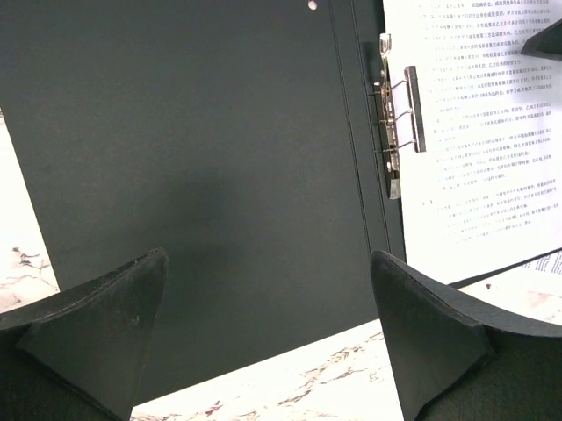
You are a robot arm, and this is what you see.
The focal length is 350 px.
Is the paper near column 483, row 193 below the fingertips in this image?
no
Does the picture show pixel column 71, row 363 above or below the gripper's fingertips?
below
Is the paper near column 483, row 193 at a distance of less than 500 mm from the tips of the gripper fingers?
yes
